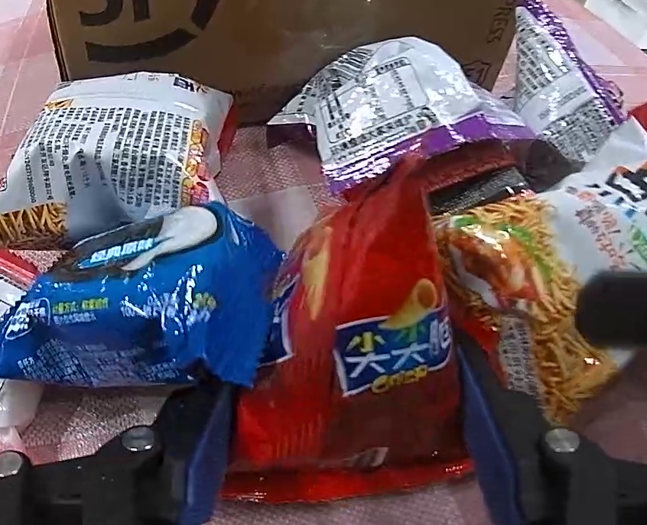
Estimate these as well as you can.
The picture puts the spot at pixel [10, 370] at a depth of 0.120 meters.
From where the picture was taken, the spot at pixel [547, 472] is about 0.070 meters away.
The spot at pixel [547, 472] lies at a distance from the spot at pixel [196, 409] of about 0.069 meters.
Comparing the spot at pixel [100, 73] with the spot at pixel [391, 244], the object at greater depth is the spot at pixel [100, 73].
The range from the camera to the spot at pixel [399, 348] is 0.099 meters.
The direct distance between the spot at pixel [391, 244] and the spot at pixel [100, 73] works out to 0.182 meters.
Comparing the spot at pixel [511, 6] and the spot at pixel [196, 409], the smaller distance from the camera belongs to the spot at pixel [196, 409].
